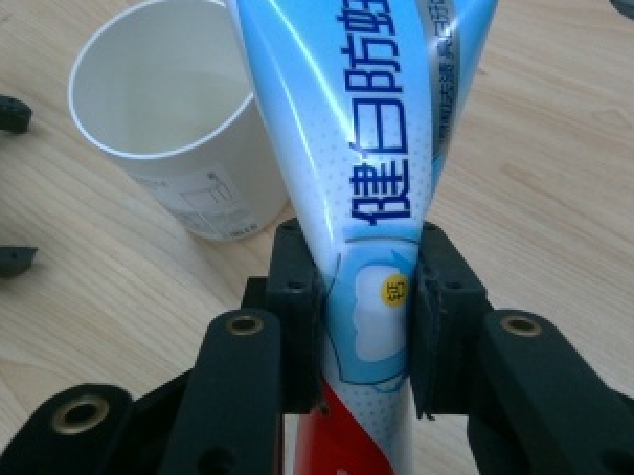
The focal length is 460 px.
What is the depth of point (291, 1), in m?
0.076
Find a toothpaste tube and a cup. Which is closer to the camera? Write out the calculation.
Toothpaste tube: pixel (363, 40), depth ≈ 7.7 cm
Cup: pixel (164, 105), depth ≈ 22.1 cm
Depths: 7.7 < 22.1
Closer to the camera: toothpaste tube
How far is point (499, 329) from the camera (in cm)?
6.9
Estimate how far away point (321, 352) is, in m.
0.086
